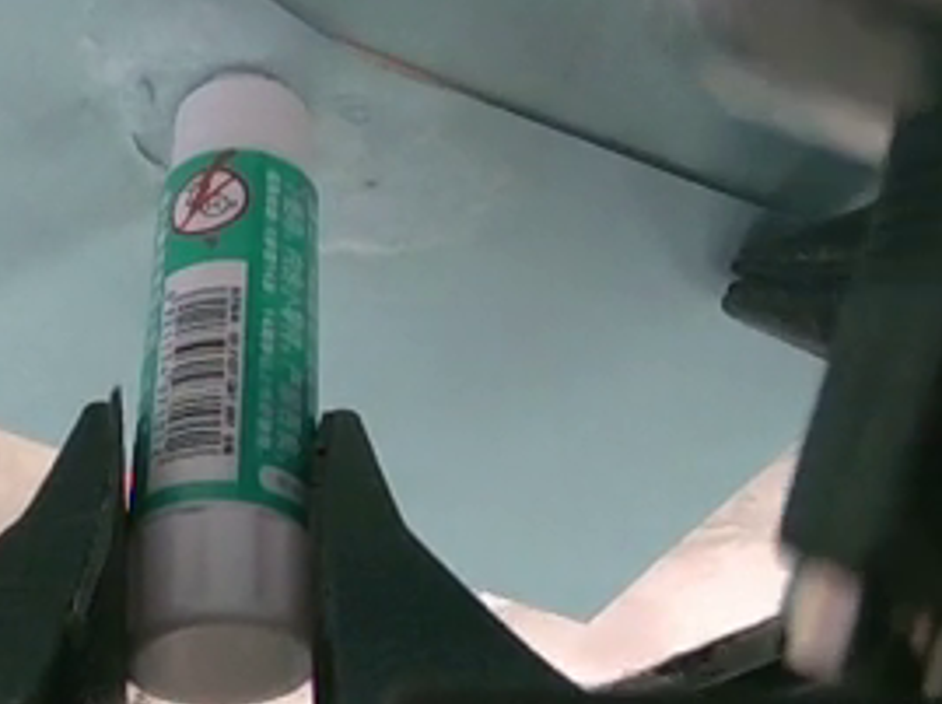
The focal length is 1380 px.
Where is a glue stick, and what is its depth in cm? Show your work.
Location: (225, 408)
Edge pixels: (141, 388), (313, 392)
Size in the image = sqrt((313 - 141)^2 + (392 - 388)^2) = 172 px
Real size ≈ 1.8 cm
Distance = focal length * real size / size in the image = 1380 * 1.8 / 172 = 14.4 cm
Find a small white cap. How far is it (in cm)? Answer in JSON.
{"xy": [218, 572], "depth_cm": 12.5}
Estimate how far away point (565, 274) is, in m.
0.205
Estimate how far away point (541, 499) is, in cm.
23.8
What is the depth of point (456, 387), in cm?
21.8
